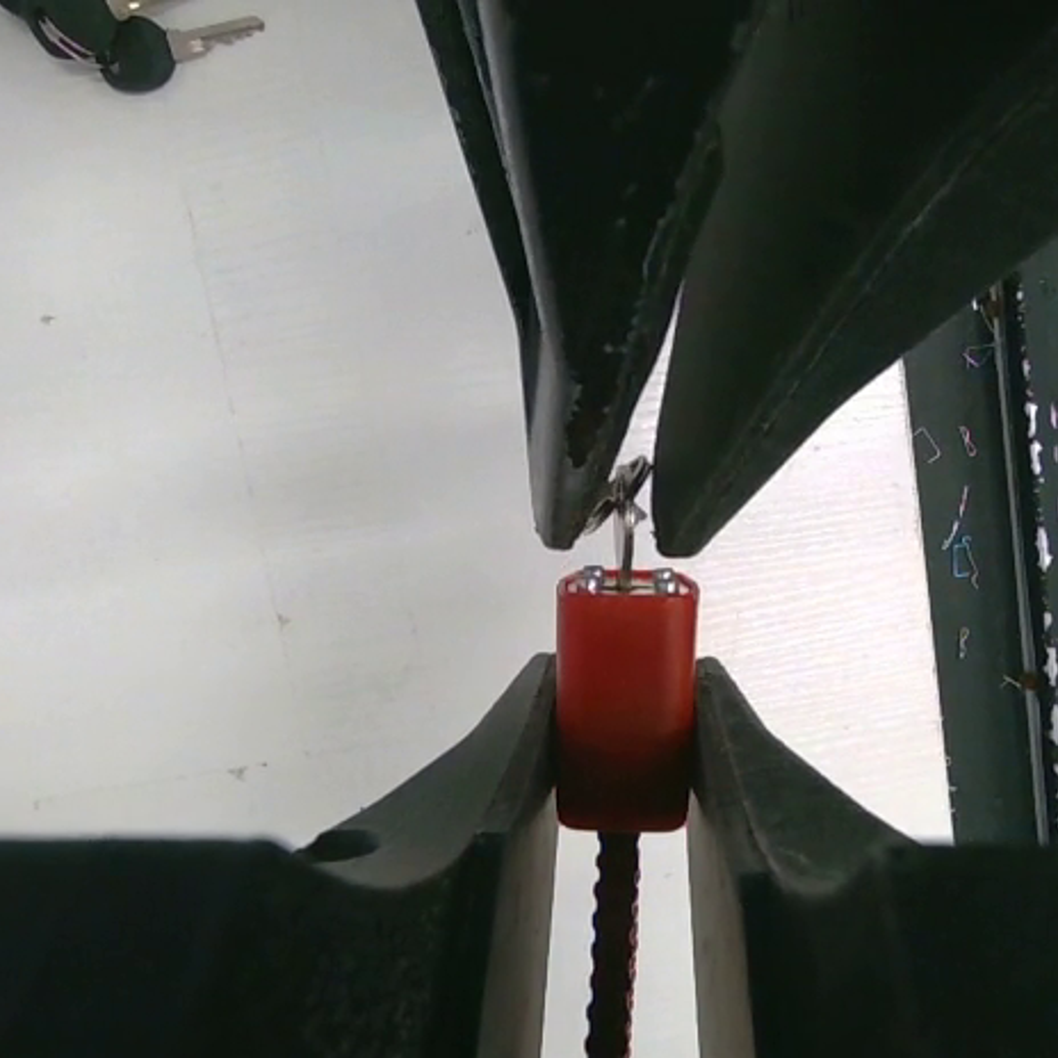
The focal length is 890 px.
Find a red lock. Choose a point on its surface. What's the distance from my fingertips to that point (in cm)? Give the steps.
Where the fingertips would meet: pixel (620, 669), depth ≈ 14.9 cm
Red lock: pixel (625, 625), depth ≈ 11.1 cm
Forward = object depth − fingertip depth = 11.1 − 14.9 = -3.8 cm
Right of the fingertips ≈ 0.2 cm
Down from the fingertips ≈ -1.0 cm
Distance = √(forward² + right² + down²) = √((-3.8)² + 0.2² + (-1.0)²) = 3.9 cm
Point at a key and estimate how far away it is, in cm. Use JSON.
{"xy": [144, 55], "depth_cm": 28.4}
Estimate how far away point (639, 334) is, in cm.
8.1
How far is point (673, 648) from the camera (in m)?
0.112
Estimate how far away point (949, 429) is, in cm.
34.3
